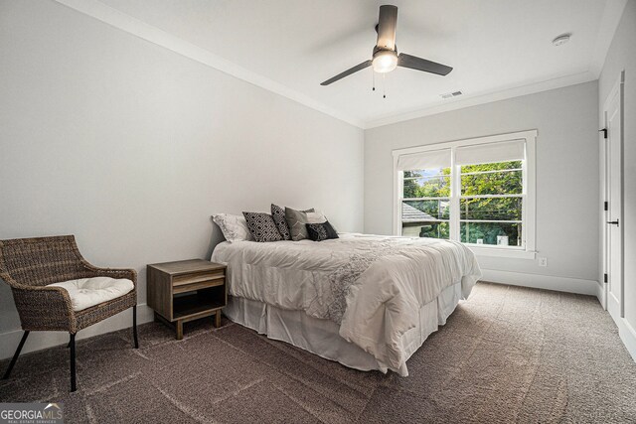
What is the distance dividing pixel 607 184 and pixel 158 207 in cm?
477

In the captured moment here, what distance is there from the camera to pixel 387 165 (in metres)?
5.61

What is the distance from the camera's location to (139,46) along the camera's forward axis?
278cm

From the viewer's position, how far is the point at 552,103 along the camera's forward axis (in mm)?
3992

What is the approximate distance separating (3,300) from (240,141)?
2520 millimetres

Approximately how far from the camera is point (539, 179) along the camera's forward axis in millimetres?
4102

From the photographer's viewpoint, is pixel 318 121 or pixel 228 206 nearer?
pixel 228 206

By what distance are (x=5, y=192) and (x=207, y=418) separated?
2155 mm

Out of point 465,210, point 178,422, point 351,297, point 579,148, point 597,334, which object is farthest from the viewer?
point 465,210

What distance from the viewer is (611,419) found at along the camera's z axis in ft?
5.00

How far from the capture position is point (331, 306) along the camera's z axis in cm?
205

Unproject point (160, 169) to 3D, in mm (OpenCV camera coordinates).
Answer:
(-1573, -427, 2922)

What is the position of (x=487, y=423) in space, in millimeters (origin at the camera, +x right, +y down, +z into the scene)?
(860, 1074, 1484)

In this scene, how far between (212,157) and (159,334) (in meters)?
1.88

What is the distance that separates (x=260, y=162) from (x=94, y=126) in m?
1.78

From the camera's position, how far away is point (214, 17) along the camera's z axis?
2.69 m

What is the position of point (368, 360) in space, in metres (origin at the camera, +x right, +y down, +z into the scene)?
(0.33, 0.98, 1.93)

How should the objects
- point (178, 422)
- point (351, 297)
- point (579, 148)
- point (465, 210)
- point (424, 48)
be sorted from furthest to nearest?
point (465, 210), point (579, 148), point (424, 48), point (351, 297), point (178, 422)

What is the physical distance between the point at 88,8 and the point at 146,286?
2.48m

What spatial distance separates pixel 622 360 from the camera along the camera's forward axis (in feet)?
6.93

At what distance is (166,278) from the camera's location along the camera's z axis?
97.1 inches

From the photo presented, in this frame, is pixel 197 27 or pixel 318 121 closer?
pixel 197 27

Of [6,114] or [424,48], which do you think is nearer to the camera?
[6,114]
